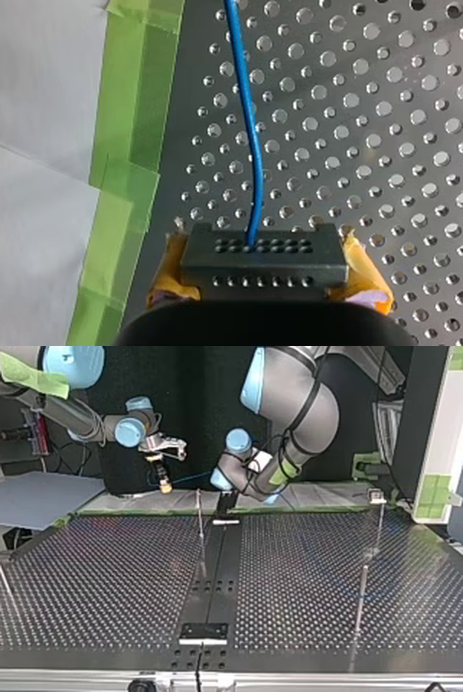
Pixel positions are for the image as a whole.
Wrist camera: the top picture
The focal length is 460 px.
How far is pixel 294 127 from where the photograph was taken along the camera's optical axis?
28.7 centimetres

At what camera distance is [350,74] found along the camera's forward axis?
27.2 centimetres

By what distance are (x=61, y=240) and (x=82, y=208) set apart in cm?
3.5

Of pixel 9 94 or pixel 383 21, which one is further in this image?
pixel 9 94

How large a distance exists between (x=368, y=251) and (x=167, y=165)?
14.6 cm

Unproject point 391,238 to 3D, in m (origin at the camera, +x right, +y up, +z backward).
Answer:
(0.101, -0.041, -0.284)

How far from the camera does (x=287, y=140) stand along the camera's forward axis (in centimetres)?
29.0

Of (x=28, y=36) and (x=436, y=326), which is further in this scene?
(x=28, y=36)

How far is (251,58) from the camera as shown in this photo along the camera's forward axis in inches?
11.28

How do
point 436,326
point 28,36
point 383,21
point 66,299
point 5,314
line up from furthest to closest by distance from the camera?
point 5,314, point 66,299, point 28,36, point 436,326, point 383,21

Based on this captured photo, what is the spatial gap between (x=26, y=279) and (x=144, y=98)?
18.5cm

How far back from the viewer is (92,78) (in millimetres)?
320

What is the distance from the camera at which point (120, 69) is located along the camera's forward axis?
1.026 feet

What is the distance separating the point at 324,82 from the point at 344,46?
0.024 metres

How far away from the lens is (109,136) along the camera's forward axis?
12.82 inches

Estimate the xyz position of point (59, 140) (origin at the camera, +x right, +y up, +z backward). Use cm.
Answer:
(-12.3, 2.3, -33.9)

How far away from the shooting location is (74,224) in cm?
35.1
